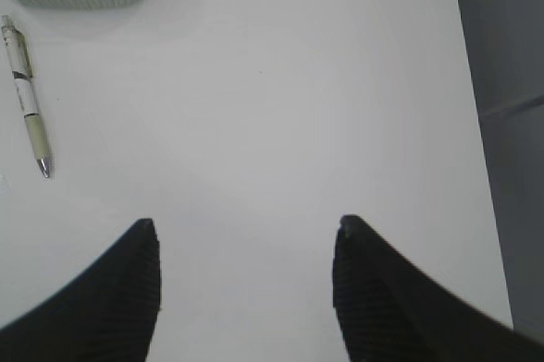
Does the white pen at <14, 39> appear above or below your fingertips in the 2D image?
The white pen at <14, 39> appears above the fingertips in the 2D image.
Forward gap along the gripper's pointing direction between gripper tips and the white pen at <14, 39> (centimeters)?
Roughly 30 cm ahead of the tips.
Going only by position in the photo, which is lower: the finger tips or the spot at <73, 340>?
The spot at <73, 340> is lower in the photo.
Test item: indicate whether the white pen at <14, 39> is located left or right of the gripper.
Easy: left.
